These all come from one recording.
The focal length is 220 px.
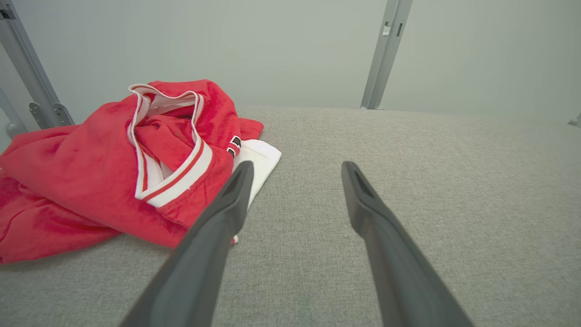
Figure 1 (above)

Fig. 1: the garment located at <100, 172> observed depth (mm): 180
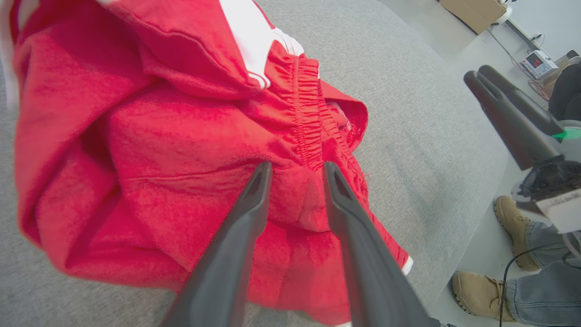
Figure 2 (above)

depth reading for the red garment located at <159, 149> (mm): 101
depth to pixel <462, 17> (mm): 2094
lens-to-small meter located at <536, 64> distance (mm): 2119
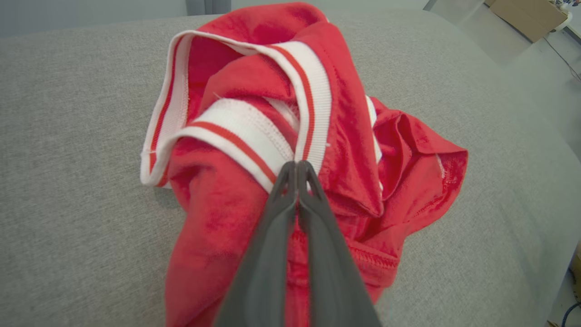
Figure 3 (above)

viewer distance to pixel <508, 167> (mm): 264
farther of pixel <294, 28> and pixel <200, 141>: pixel <294, 28>
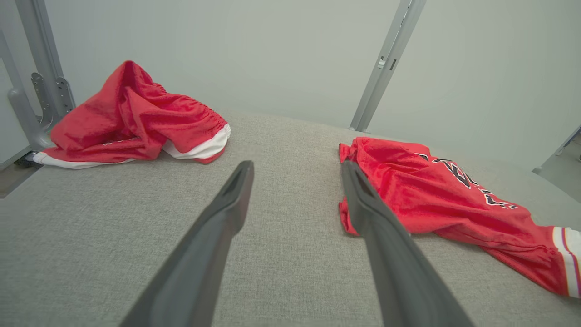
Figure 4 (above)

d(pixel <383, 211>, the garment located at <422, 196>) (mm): 245
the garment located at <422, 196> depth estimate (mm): 277
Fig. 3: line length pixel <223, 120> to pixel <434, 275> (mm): 195
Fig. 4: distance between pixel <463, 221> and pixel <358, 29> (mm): 597
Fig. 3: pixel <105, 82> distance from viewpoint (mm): 172
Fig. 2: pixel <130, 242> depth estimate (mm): 111
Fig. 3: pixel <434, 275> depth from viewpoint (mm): 170
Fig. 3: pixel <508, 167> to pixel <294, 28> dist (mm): 314
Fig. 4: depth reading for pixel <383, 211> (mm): 75
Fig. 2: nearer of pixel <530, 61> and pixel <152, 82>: pixel <152, 82>
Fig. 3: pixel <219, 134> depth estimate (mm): 92
